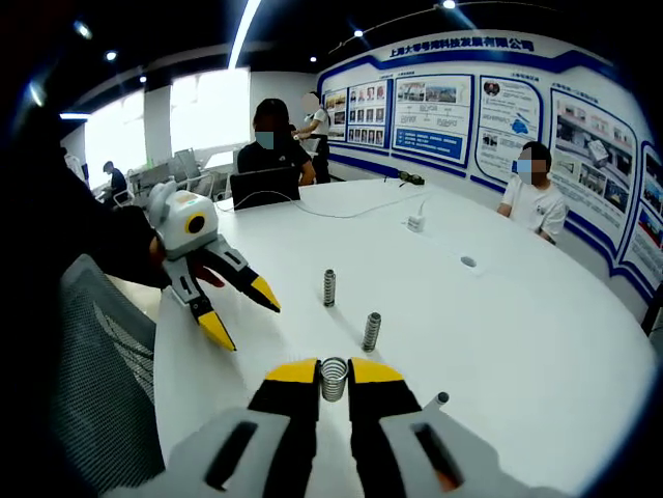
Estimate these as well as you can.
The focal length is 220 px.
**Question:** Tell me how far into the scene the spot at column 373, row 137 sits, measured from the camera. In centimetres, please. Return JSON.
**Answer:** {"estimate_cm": 294.2}

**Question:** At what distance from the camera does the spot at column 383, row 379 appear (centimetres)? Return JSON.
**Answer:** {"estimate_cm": 8.1}

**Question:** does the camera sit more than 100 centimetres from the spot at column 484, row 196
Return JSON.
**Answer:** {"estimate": true}

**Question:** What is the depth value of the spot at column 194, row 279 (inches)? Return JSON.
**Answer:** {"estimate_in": 8.3}

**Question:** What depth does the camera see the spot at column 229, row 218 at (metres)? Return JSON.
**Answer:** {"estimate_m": 0.589}

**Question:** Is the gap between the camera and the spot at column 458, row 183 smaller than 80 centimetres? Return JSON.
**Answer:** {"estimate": false}

